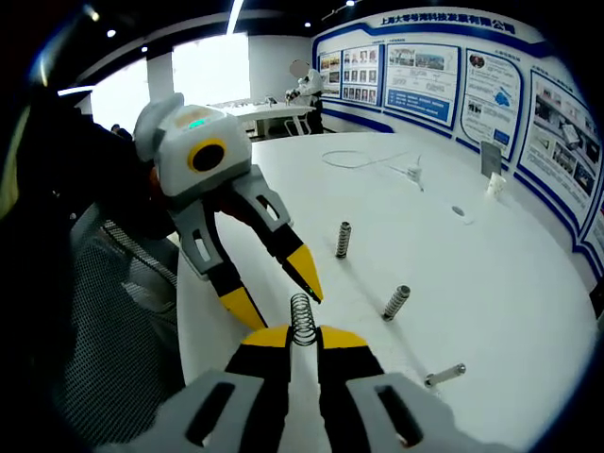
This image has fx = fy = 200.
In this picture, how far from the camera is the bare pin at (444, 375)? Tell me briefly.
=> 0.117m, roughly.
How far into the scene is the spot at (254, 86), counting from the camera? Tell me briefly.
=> Roughly 3.402m from the viewpoint.
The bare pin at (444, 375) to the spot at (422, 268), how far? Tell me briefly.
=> Roughly 0.173m.
